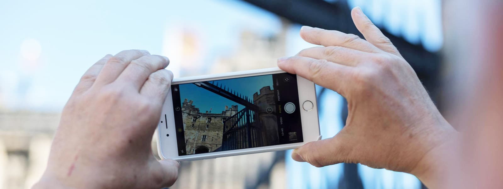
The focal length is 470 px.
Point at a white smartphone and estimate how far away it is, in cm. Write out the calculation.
Location: (237, 114)
Endpoints: (159, 125), (316, 105)
Size in the image = √((316 - 159)² + (125 - 105)²) = 158 px
True size ≈ 13.6 cm
Distance from the camera = focal length × true size / size in the image = 470 × 13.6 / 158 = 40.5 cm
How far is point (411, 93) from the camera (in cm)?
34.3
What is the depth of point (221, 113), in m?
0.41
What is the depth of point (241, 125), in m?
0.40
